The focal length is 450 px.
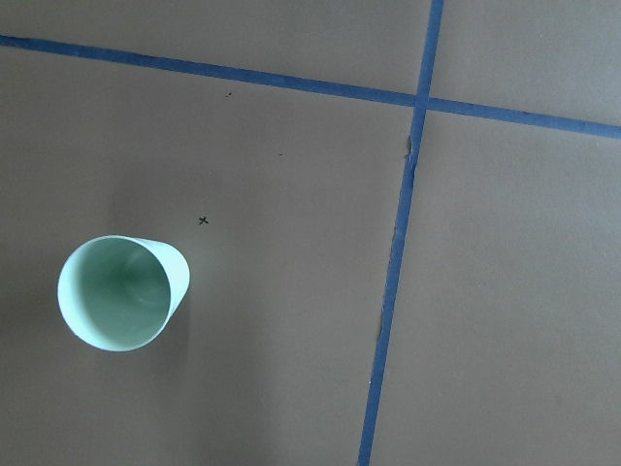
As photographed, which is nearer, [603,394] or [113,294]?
[113,294]

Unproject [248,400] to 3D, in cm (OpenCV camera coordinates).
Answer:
(-5.4, 14.4, 38.2)

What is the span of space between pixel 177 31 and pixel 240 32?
52 mm

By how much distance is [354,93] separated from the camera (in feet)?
1.218

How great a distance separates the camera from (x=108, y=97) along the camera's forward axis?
0.369 meters

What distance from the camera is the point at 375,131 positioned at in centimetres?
37.3

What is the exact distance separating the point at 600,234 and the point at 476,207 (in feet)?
0.356

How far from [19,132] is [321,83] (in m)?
0.252

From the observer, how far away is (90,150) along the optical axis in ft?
1.215

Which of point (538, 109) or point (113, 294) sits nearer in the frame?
point (113, 294)

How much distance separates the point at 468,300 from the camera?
1.251ft

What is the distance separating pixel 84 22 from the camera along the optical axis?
36.6cm

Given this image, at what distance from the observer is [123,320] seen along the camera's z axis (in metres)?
0.333

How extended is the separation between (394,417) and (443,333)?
0.276ft

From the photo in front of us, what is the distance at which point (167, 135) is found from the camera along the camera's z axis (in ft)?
1.216

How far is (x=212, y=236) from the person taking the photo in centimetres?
37.5

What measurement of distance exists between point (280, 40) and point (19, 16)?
21.5 cm

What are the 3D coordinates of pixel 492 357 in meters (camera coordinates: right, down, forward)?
(0.155, 0.108, 0.384)

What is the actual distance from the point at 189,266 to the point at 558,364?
0.326 metres

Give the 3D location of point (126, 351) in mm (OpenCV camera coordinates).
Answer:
(-156, 102, 379)
